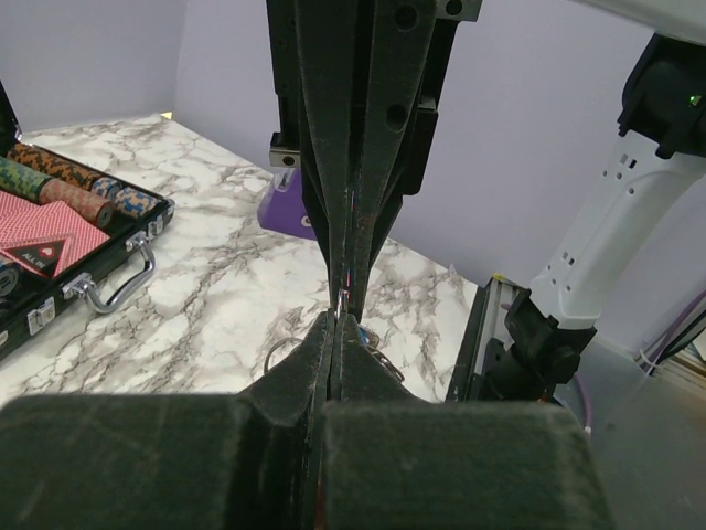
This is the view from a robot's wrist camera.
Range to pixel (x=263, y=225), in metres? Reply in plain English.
Pixel (x=263, y=225) is at a depth of 0.67 m.

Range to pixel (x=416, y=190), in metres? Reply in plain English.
Pixel (x=416, y=190) is at a depth of 0.22 m.

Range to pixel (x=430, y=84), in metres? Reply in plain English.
Pixel (x=430, y=84) is at a depth of 0.19 m.

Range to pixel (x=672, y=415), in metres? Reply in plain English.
Pixel (x=672, y=415) is at a depth of 0.66 m.

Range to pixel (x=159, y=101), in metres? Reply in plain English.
Pixel (x=159, y=101) is at a depth of 0.87 m.

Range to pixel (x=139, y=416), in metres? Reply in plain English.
Pixel (x=139, y=416) is at a depth of 0.03 m.

